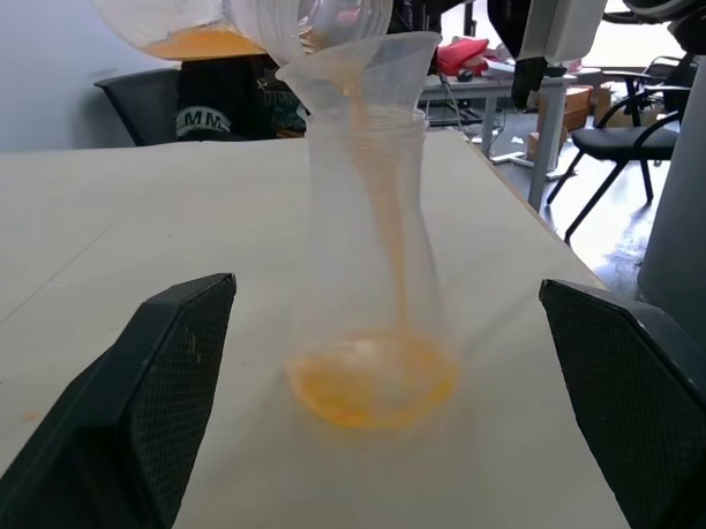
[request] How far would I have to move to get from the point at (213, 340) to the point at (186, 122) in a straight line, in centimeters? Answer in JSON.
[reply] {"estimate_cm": 97.7}
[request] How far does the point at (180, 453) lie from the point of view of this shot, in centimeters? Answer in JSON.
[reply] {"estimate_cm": 7.0}
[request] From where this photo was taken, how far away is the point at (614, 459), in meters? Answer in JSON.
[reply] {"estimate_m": 0.074}
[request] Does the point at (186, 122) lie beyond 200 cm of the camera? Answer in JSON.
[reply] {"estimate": false}
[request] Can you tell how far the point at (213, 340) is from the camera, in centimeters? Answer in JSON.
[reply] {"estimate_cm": 8.7}
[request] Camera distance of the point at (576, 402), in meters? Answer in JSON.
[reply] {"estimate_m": 0.088}
